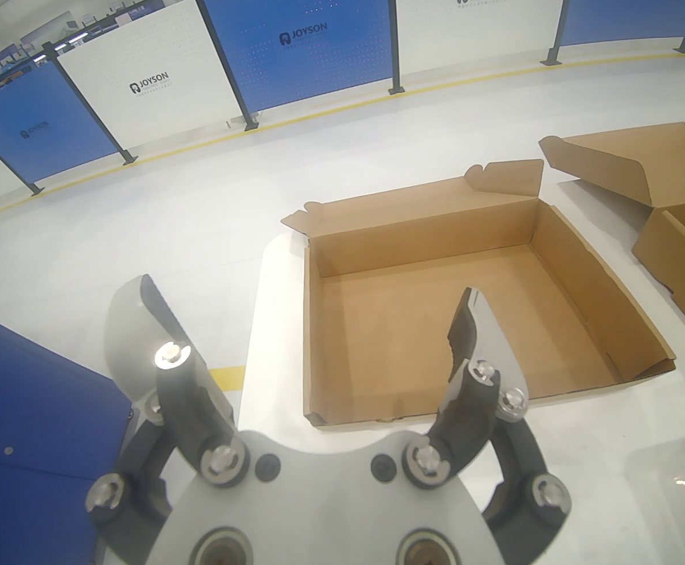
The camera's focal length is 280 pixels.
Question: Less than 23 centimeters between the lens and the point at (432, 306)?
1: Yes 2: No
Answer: 2: No

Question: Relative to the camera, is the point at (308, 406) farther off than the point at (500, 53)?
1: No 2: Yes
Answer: 1: No

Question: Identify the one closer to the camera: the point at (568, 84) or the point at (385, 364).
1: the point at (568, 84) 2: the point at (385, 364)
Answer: 2: the point at (385, 364)

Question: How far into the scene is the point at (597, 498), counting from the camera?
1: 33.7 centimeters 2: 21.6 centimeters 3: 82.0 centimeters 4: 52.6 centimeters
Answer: 2: 21.6 centimeters

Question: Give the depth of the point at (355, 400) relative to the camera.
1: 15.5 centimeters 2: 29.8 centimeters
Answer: 2: 29.8 centimeters

